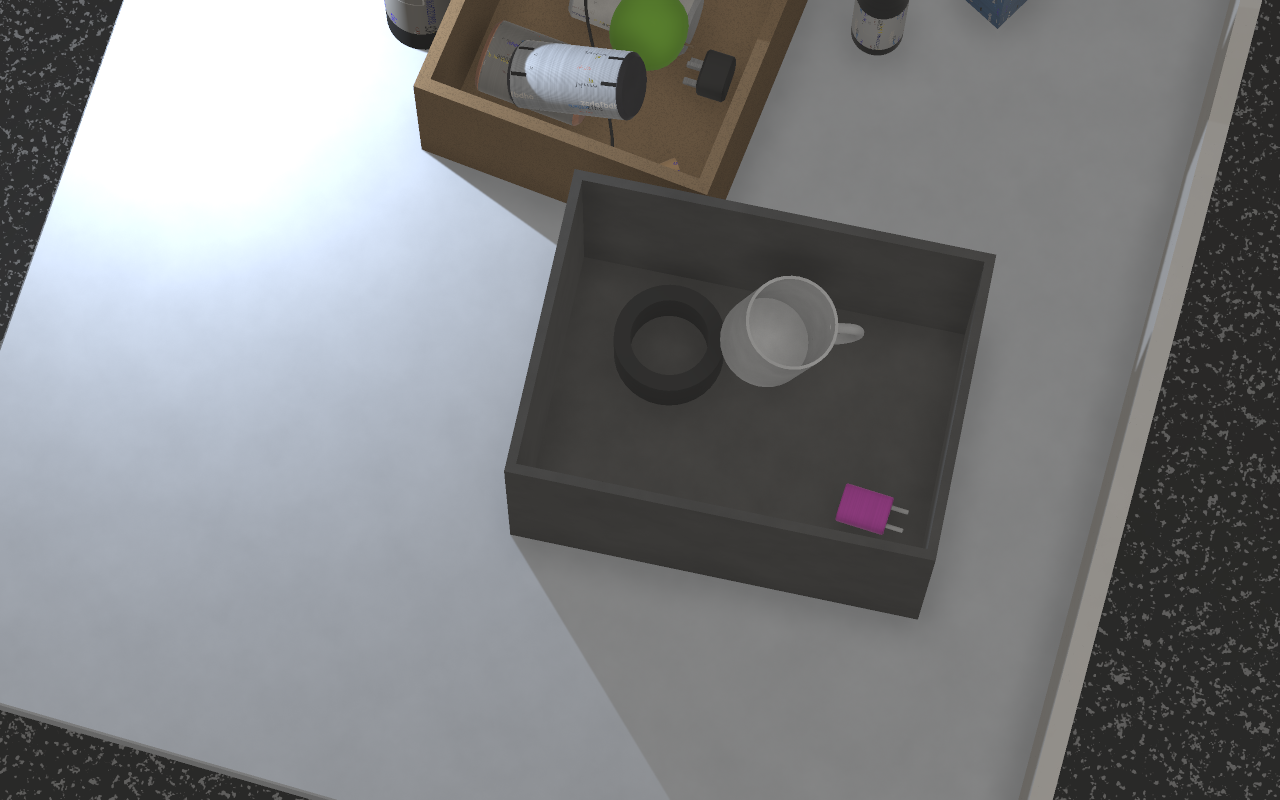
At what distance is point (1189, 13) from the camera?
3.956 m

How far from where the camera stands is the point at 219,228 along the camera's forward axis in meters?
3.883

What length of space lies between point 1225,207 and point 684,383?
127.1cm

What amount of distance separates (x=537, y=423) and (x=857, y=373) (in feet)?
1.090

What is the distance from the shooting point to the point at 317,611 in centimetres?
376.9

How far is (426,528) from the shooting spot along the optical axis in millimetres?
3793

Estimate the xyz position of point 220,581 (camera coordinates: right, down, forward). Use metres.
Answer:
(-0.403, 0.174, 3.777)

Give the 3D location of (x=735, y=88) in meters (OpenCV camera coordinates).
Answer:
(0.095, -0.311, 3.926)

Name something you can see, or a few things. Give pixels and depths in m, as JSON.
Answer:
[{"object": "mug", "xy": [782, 331], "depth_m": 3.806}, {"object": "plug", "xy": [867, 509], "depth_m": 3.772}]

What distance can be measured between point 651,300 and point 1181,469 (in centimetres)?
114.2

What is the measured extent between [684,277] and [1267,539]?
113.9 cm

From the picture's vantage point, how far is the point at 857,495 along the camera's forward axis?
377.6 cm

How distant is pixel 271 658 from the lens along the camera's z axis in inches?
147.82

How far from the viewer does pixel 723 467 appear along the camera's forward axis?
381.0 centimetres

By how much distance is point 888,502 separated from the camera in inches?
148.58
